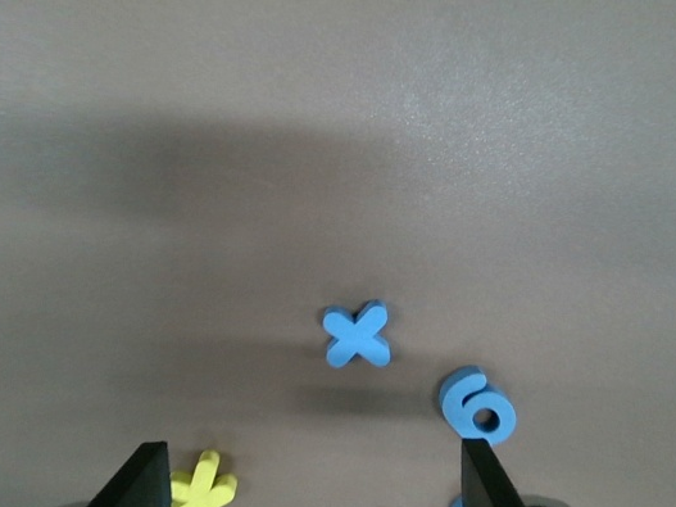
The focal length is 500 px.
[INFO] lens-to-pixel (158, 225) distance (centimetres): 18.5
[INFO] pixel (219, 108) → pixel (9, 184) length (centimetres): 8.2
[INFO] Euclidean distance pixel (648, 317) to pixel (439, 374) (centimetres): 8.5
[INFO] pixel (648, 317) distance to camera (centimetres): 19.0
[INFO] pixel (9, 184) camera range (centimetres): 18.2
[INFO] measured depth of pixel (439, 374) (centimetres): 19.6
